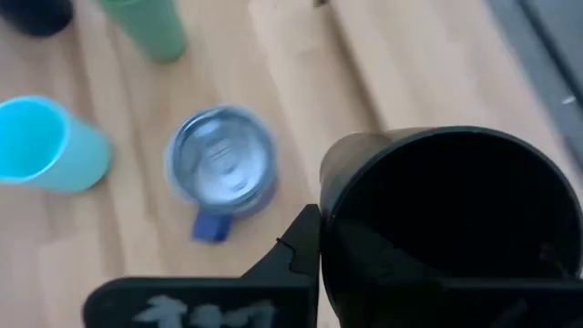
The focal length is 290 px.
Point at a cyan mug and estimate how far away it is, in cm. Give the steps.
Location: (37, 136)
Opposite edges: (55, 101), (55, 190)
Apparent size = 190 - 101 = 89 px
True size ≈ 9.2 cm
Depth = focal length * true size / apparent size = 290 * 9.2 / 89 = 30.0 cm
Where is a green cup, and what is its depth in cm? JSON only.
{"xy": [147, 17], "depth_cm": 30.7}
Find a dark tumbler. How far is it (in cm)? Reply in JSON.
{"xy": [39, 17], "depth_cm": 37.3}
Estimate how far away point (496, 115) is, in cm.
34.8
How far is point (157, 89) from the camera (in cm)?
39.1
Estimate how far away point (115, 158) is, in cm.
36.7
